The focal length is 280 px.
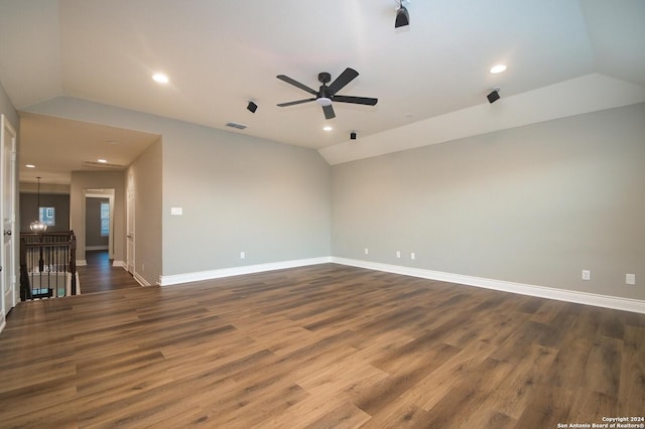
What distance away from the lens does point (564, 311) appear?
11.9ft

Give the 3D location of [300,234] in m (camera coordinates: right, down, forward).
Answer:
(-0.54, 0.49, 6.93)

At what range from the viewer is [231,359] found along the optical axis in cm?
243

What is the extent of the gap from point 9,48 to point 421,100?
464cm

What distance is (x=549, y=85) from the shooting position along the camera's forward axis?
369 centimetres

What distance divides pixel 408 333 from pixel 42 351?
11.4 feet

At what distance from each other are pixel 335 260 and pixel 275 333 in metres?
4.62

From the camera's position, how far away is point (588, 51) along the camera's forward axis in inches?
115

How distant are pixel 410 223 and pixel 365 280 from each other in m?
1.59

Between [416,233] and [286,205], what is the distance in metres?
3.00

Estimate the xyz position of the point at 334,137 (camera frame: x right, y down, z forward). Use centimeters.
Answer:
(26, -170, 617)

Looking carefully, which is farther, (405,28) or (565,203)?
(565,203)

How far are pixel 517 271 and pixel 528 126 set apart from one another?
2.33m

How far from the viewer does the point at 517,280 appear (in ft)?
14.9

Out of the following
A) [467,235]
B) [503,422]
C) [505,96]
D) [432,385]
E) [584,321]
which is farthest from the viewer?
[467,235]

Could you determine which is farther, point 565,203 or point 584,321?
point 565,203

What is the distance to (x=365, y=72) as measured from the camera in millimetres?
3340

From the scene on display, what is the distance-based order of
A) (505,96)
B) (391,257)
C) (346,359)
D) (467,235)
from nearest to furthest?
(346,359) → (505,96) → (467,235) → (391,257)

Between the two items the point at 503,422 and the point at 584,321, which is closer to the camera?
the point at 503,422

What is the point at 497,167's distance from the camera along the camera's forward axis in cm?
476

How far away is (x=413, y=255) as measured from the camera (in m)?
5.84

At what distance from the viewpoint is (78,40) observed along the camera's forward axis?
2.72 metres

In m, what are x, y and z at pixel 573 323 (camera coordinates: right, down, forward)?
(2.91, 1.26, 3.23)
